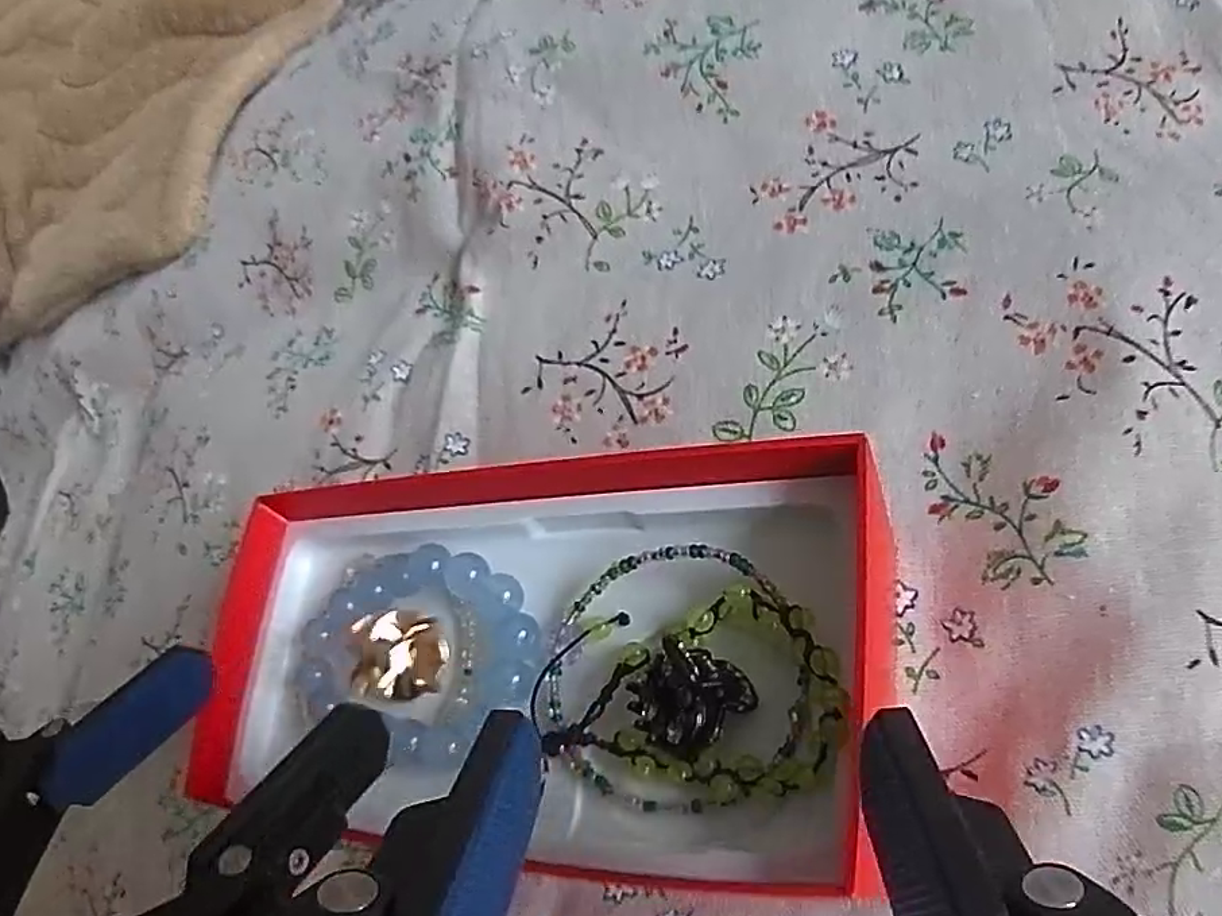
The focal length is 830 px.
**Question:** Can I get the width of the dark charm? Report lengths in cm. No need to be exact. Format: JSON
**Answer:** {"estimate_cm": 2}

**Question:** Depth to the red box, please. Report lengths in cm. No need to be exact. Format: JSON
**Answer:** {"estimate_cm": 18}

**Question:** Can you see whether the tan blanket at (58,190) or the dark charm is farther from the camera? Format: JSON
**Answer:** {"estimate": "tan blanket"}

